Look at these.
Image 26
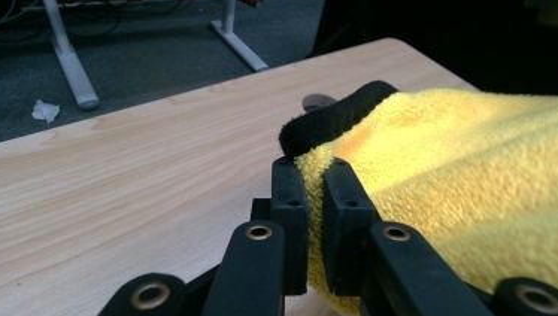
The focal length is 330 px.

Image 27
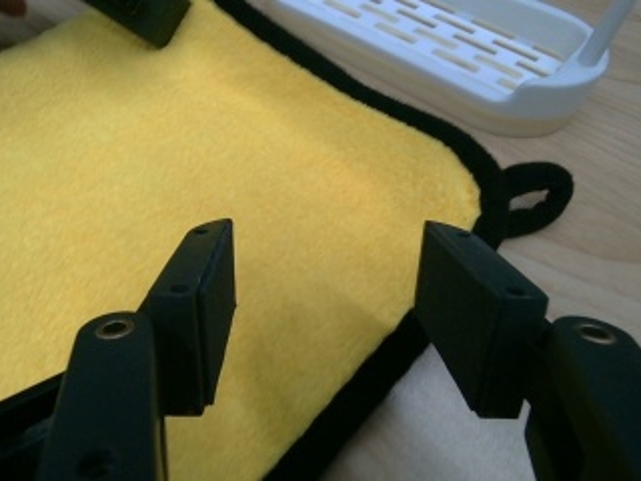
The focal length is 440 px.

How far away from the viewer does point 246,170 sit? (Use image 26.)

11.3 inches

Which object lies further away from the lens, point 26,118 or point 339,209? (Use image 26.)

Point 26,118

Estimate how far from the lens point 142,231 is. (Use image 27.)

5.5 inches

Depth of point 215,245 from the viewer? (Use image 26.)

9.2 inches

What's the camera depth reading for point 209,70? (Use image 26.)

57.4 inches

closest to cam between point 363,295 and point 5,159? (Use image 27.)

Point 363,295

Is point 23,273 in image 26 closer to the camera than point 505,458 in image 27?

No

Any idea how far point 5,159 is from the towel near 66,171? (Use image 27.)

1.0 inches

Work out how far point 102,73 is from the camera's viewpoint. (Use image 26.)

51.3 inches

